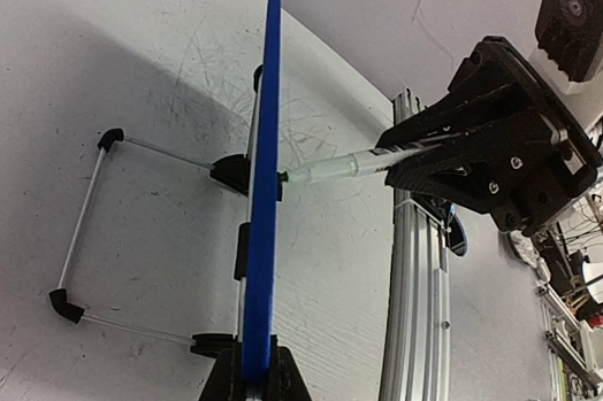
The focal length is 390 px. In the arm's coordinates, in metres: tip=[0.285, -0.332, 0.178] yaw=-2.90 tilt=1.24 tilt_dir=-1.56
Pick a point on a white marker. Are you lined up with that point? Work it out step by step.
White marker: pixel (366, 162)
Spot straight below the gripper: (106, 399)
Gap right in the picture: about 0.045 m
Gap up in the picture: about 0.082 m
Picture right, in the arm's axes = (cos(yaw), sin(yaw)) = (cos(-2.90), sin(-2.90)) = (-0.971, -0.239)
Picture up, in the arm's axes = (-sin(yaw), cos(yaw)) = (0.239, -0.971)
Move = gap right * picture right + gap up * picture up = 0.045 * (-0.971, -0.239) + 0.082 * (0.239, -0.971) = (-0.024, -0.090) m
Goal = tip + move = (0.285, -0.332) + (-0.024, -0.090) = (0.261, -0.422) m
Length of the move = sqrt((-0.024)^2 + (-0.090)^2) = 0.093 m
Lined up (within 0.02 m)? 0.093 >= 0.02, so no
